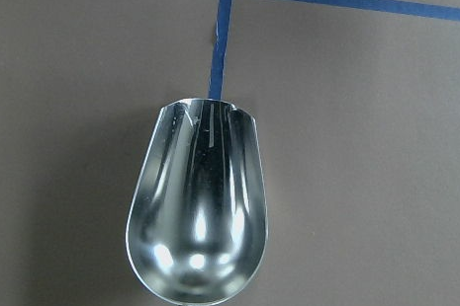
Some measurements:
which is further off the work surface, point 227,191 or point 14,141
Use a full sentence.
The one that's higher is point 227,191.
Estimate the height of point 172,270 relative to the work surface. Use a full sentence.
Relative to the work surface, the height of point 172,270 is 3.8 centimetres.
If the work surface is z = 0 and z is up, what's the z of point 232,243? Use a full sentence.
Point 232,243 is 3.3 centimetres above the work surface.
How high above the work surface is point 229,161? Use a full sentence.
Point 229,161 is 2.2 centimetres above the work surface.
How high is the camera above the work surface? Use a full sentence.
The lens's height over the work surface is 35.7 centimetres.
